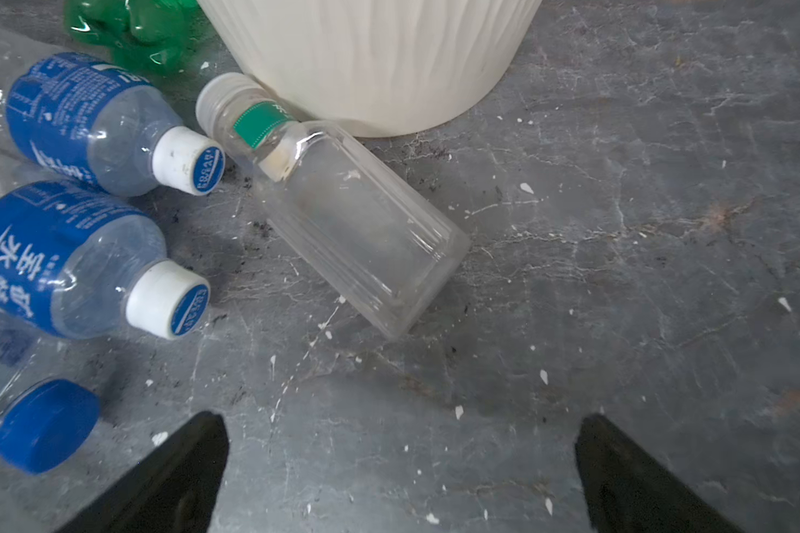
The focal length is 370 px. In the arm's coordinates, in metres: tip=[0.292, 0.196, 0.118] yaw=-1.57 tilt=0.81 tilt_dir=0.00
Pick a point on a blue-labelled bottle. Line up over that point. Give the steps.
Blue-labelled bottle: pixel (55, 106)
Spot straight below the gripper: (396, 393)
Error right in the image: about -0.162 m
Error up in the image: about 0.123 m
Image right, in the arm's axes = (cos(yaw), sin(yaw)) = (cos(-1.57), sin(-1.57)) = (0.001, -1.000)
Image up, in the arm's axes = (-sin(yaw), cos(yaw)) = (1.000, 0.001)
Move = error right * image right + error up * image up = -0.162 * (0.001, -1.000) + 0.123 * (1.000, 0.001) = (0.123, 0.162) m
Target = tip + move = (0.292, 0.196) + (0.123, 0.162) = (0.415, 0.358) m
Length of the move = sqrt(0.123^2 + 0.162^2) = 0.203 m
Lined up before the move (within 0.02 m)? 0.203 >= 0.02, so no
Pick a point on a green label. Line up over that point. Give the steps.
Green label: pixel (266, 115)
Spot straight below the gripper: (396, 393)
Error right in the image: about -0.069 m
Error up in the image: about 0.130 m
Image right, in the arm's axes = (cos(yaw), sin(yaw)) = (cos(-1.57), sin(-1.57)) = (0.001, -1.000)
Image up, in the arm's axes = (-sin(yaw), cos(yaw)) = (1.000, 0.001)
Move = error right * image right + error up * image up = -0.069 * (0.001, -1.000) + 0.130 * (1.000, 0.001) = (0.130, 0.069) m
Target = tip + move = (0.292, 0.196) + (0.130, 0.069) = (0.422, 0.265) m
Length of the move = sqrt(0.130^2 + 0.069^2) = 0.147 m
Lined up before the move (within 0.02 m)? 0.147 >= 0.02, so no
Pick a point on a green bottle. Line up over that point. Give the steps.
Green bottle: pixel (131, 8)
Spot straight below the gripper: (396, 393)
Error right in the image: about -0.150 m
Error up in the image: about 0.193 m
Image right, in the arm's axes = (cos(yaw), sin(yaw)) = (cos(-1.57), sin(-1.57)) = (0.001, -1.000)
Image up, in the arm's axes = (-sin(yaw), cos(yaw)) = (1.000, 0.001)
Move = error right * image right + error up * image up = -0.150 * (0.001, -1.000) + 0.193 * (1.000, 0.001) = (0.193, 0.150) m
Target = tip + move = (0.292, 0.196) + (0.193, 0.150) = (0.485, 0.346) m
Length of the move = sqrt(0.193^2 + 0.150^2) = 0.244 m
Lined up before the move (within 0.02 m)? 0.244 >= 0.02, so no
